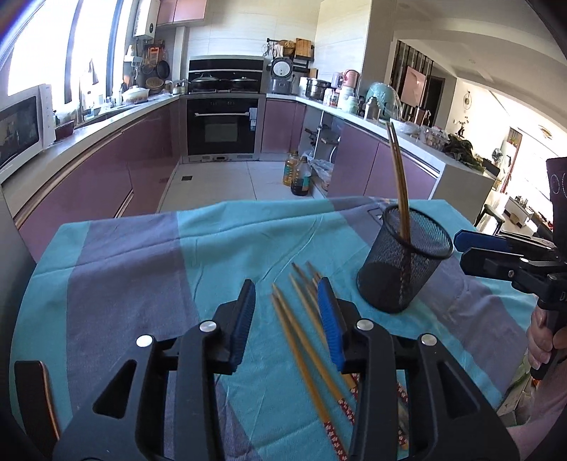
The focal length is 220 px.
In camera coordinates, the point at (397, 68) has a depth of 2462 millimeters.
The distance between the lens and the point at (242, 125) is 2123 millimeters.
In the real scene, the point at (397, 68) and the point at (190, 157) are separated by 3410 millimeters, point to point.
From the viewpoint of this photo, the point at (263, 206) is 372 millimeters away.
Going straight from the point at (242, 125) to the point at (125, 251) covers 2205 millimeters.
